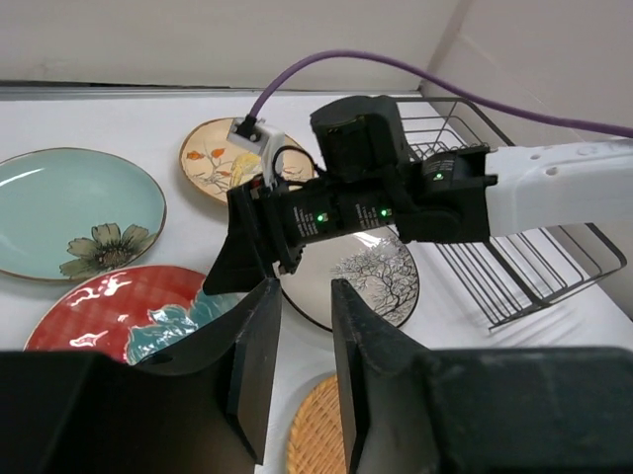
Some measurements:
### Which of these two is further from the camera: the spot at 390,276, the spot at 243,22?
the spot at 243,22

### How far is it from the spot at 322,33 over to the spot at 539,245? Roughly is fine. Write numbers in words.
five hundred seventy-six millimetres

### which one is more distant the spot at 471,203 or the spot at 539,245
the spot at 539,245

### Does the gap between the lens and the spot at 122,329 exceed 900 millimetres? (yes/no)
no

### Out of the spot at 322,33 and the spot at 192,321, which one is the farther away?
the spot at 322,33

